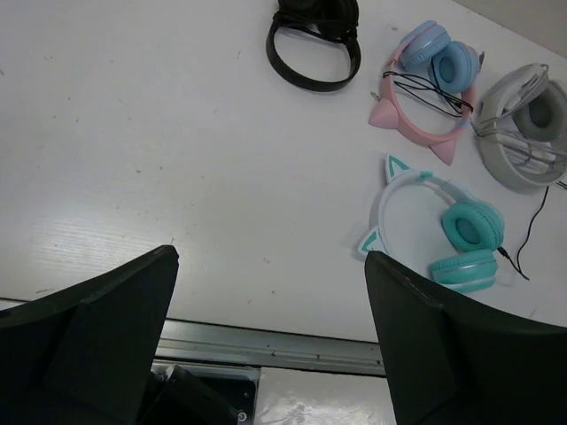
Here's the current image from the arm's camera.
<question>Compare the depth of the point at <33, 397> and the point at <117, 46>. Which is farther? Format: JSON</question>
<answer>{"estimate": "point at <117, 46>"}</answer>
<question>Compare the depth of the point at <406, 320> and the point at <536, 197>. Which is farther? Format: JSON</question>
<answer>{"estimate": "point at <536, 197>"}</answer>
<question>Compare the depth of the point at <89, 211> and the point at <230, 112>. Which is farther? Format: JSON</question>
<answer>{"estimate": "point at <230, 112>"}</answer>
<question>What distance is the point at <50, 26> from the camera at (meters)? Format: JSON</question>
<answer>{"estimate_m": 0.418}</answer>
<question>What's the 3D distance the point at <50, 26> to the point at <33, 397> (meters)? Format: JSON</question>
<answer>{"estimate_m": 0.498}</answer>
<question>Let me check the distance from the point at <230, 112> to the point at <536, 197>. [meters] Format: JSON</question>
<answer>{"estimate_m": 0.601}</answer>
